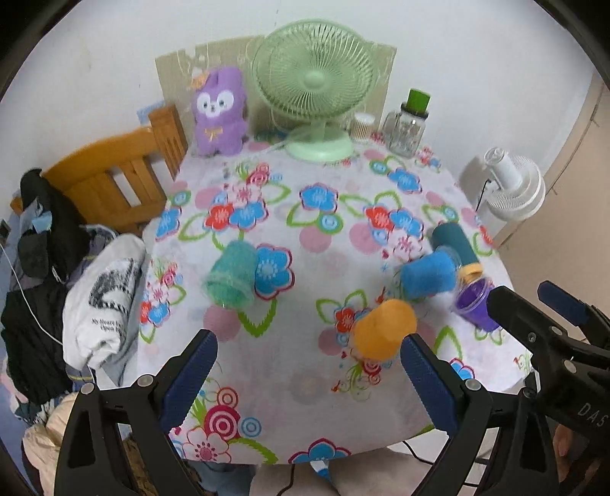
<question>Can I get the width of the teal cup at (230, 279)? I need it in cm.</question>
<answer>6.0</answer>
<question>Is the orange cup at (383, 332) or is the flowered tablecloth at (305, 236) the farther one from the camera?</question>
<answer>flowered tablecloth</answer>
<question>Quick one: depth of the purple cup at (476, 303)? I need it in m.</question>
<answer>0.274</answer>
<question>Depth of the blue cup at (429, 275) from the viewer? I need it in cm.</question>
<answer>30.3</answer>
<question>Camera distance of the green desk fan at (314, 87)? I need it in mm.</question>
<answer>308</answer>
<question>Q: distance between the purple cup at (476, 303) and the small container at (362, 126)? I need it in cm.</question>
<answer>49.1</answer>
